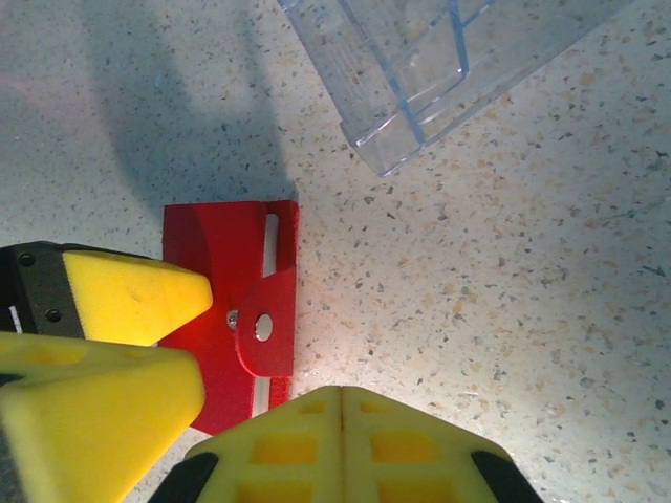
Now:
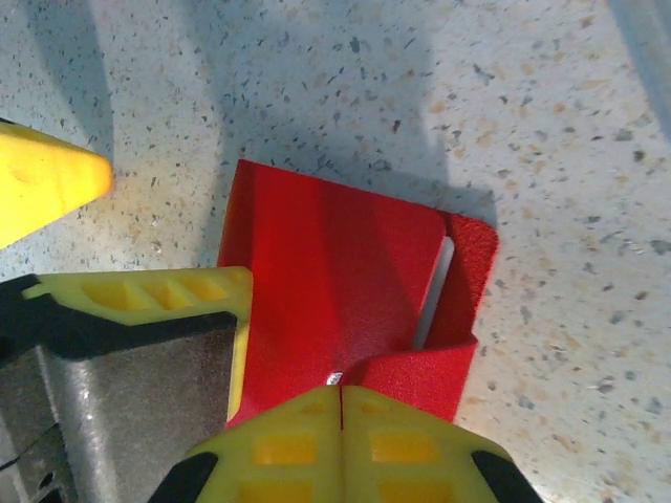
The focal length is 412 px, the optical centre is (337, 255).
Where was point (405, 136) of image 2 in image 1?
[251, 171]
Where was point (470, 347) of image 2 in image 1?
[290, 280]
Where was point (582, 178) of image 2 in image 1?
[330, 173]
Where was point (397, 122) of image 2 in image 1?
[247, 164]
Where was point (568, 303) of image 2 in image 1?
[335, 242]
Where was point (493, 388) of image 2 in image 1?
[309, 303]
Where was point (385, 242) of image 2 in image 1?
[239, 229]
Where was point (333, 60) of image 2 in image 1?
[214, 137]
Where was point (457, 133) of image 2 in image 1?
[275, 163]
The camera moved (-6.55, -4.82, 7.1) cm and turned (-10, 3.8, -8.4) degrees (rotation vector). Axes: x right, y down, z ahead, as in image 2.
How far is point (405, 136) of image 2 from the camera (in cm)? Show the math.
Match in image 1: (251, 171)
Lens distortion: small
Corrected for the turn = (251, 171) rotated by (10, -3.8, 8.4) degrees = (236, 76)
Parallax in x = 236 - 405 = -169 px
Pixels from centre = 236 - 337 = -101 px
Depth = (focal length * move right - pixels from centre * move ahead) / parallax = (412 * (-6.55) - (-101) * 7.1) / (-169) = (-2698.6 - (-717.1)) / (-169) = -1981.5 / (-169) = 11.7 cm
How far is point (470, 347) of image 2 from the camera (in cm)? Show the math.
Match in image 1: (290, 280)
Lens distortion: small
Corrected for the turn = (290, 280) rotated by (10, -3.8, 8.4) degrees = (264, 199)
Parallax in x = 264 - 470 = -206 px
Pixels from centre = 264 - 337 = -73 px
Depth = (focal length * move right - pixels from centre * move ahead) / parallax = (412 * (-6.55) - (-73) * 7.1) / (-206) = (-2698.6 - (-518.3)) / (-206) = -2180.3 / (-206) = 10.6 cm
